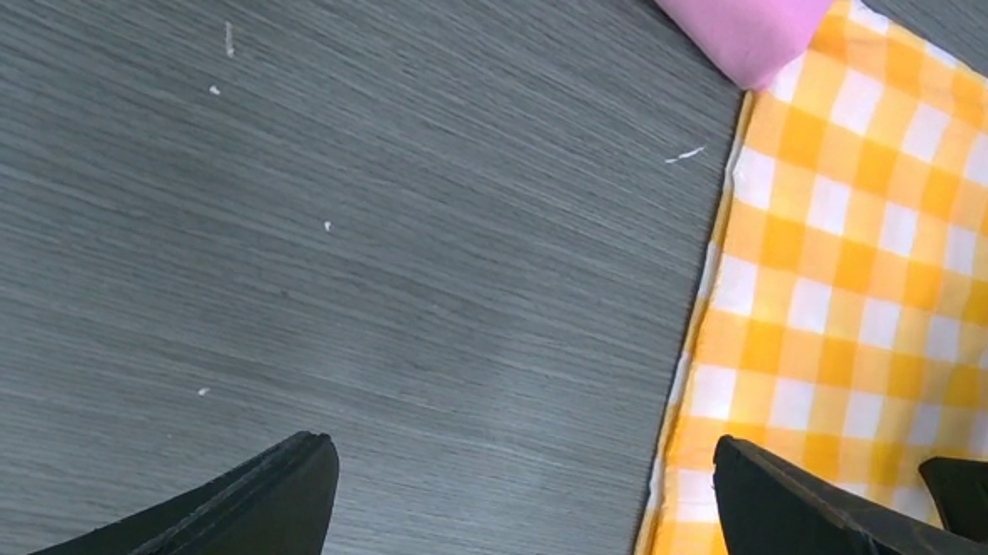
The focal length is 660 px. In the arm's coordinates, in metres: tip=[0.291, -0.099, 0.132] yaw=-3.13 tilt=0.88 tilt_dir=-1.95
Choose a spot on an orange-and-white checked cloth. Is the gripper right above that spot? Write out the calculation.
Orange-and-white checked cloth: at (893, 176)
Spot straight below the gripper: (401, 396)
Offset right in the picture ≈ 0.254 m
Offset up in the picture ≈ 0.103 m
Picture right, in the arm's axes = (cos(yaw), sin(yaw)) = (cos(-3.13), sin(-3.13)) = (-1.000, -0.012)
Picture up, in the arm's axes = (-sin(yaw), cos(yaw)) = (0.012, -1.000)
Move = offset right · picture right + offset up · picture up = 0.254 · (-1.000, -0.012) + 0.103 · (0.012, -1.000) = (-0.253, -0.106) m
New position = tip + move = (0.291, -0.099) + (-0.253, -0.106) = (0.038, -0.205) m
Distance to move = √((-0.253)² + (-0.106)²) = 0.274 m
Lined up (within 0.02 m)? 0.274 ≥ 0.02, so no
